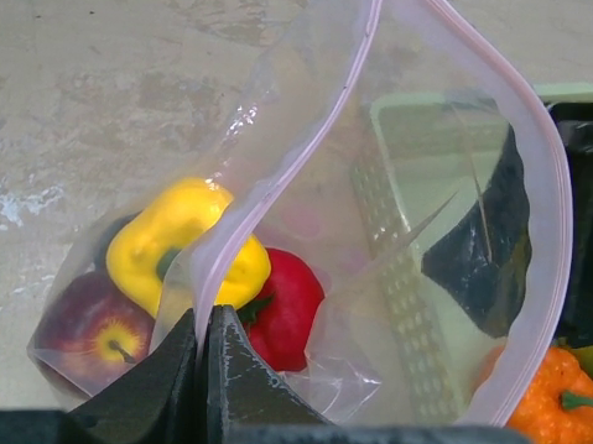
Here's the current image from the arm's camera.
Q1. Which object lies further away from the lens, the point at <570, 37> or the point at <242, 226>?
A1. The point at <570, 37>.

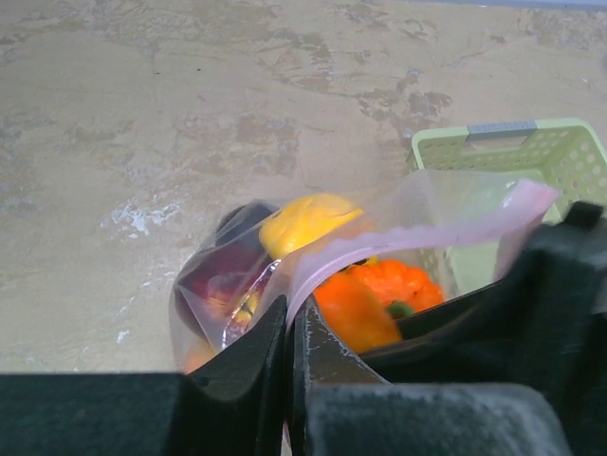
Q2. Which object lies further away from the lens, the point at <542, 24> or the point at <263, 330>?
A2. The point at <542, 24>.

